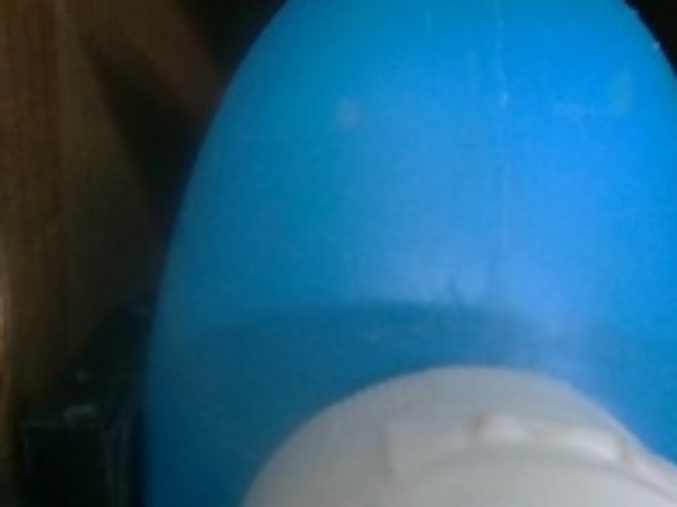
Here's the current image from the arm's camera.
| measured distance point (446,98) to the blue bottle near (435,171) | 7 millimeters |
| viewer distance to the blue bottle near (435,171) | 70 millimeters |
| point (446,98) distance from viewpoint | 72 millimeters |
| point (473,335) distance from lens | 69 millimeters |
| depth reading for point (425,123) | 71 millimeters |
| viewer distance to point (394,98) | 72 millimeters |
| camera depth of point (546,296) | 71 millimeters |
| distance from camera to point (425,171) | 70 millimeters |
